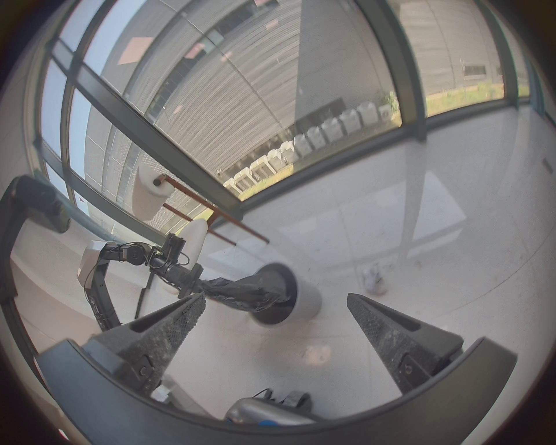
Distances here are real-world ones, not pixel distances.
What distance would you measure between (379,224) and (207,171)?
45.33 inches

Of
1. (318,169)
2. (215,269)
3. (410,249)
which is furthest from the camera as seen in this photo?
(215,269)

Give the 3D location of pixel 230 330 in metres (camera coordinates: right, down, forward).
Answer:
(-0.290, 0.673, 0.794)

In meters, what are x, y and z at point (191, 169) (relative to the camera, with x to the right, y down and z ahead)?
(-0.606, -0.379, 0.940)

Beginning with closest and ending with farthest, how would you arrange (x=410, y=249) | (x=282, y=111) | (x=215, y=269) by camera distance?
(x=410, y=249)
(x=282, y=111)
(x=215, y=269)

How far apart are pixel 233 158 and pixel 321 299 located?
40.12 inches

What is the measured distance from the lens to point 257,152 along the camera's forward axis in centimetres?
97.5

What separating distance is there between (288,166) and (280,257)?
0.649 metres

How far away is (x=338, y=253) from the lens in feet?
2.068

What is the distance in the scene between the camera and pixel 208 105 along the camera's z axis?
66.7 cm

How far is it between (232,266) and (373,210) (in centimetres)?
94.8

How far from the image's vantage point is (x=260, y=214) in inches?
42.84

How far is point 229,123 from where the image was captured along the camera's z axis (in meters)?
0.781

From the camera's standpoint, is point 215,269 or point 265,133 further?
point 215,269

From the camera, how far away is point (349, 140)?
803 millimetres

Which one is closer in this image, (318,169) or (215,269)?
(318,169)

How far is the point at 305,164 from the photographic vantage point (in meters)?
0.947

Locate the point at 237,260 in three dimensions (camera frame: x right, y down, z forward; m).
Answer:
(-0.284, 0.262, 1.032)

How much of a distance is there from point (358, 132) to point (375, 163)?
27.4cm

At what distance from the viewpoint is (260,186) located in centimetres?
117.6

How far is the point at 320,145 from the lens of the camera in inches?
36.23

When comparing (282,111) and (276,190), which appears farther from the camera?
(276,190)

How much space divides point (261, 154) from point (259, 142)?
0.099 m
